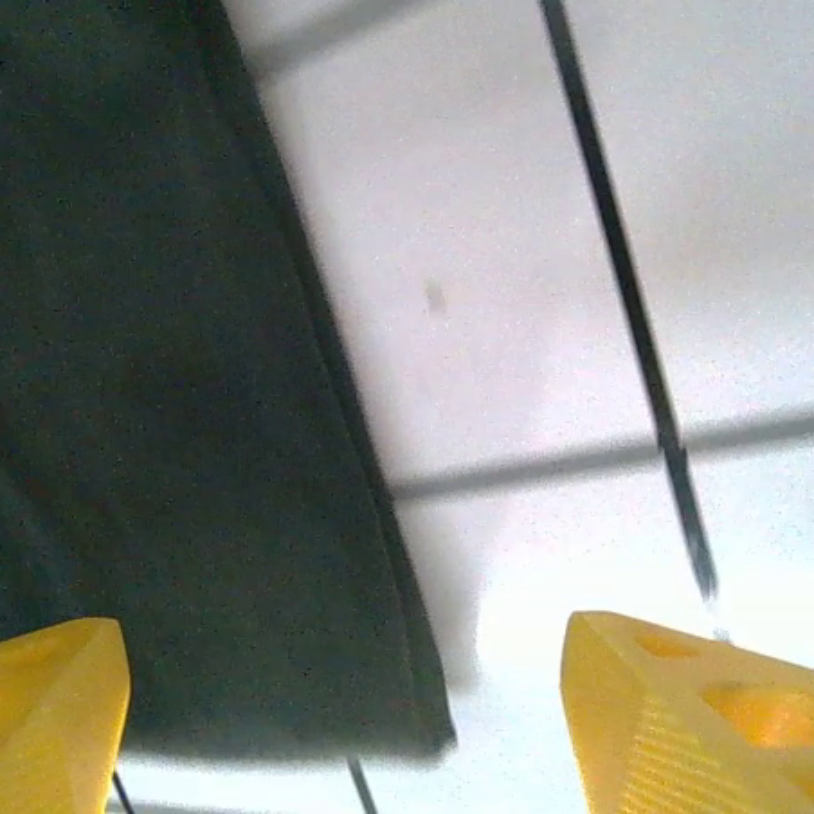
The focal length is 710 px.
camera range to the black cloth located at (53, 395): 19.9 cm
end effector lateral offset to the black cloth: Left by 7.9 cm
